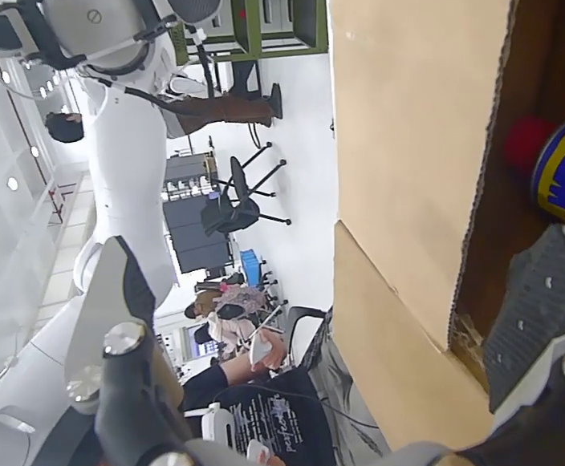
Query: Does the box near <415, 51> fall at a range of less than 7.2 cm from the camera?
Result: no
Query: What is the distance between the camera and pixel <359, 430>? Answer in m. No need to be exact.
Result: 0.88 m
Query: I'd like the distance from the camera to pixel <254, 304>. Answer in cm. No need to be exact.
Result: 422 cm
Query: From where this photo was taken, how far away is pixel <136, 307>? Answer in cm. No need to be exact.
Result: 10 cm
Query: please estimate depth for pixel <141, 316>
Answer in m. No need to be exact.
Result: 0.10 m
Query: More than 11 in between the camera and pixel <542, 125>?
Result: no
